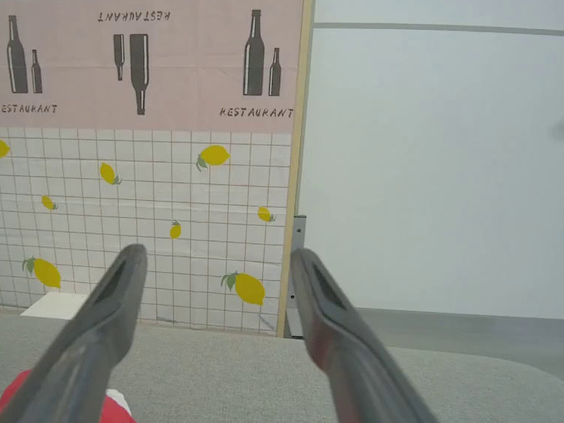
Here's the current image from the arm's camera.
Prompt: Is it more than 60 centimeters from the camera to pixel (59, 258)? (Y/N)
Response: Y

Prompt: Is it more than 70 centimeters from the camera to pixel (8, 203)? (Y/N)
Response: Y

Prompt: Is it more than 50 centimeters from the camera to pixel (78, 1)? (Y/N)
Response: Y

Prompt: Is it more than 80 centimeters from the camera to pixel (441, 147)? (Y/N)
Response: Y

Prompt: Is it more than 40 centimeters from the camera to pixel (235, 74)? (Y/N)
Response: Y

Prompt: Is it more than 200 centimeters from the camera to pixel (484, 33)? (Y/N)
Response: N

